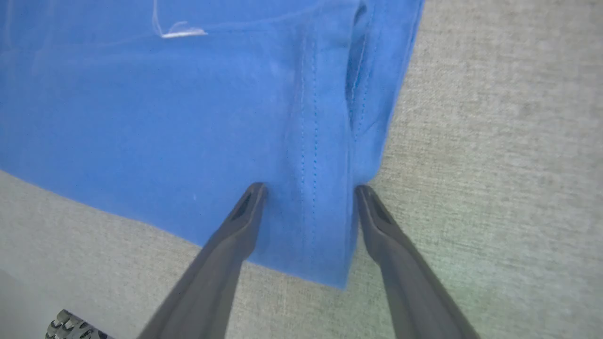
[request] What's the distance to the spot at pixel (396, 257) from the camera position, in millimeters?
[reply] 69
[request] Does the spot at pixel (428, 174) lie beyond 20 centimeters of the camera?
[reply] No
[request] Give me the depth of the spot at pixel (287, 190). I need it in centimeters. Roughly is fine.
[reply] 11
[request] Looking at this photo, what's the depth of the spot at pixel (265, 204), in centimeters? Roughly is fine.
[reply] 11
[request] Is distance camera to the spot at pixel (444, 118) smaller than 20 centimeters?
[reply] Yes
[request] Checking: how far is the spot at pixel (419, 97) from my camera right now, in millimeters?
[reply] 87
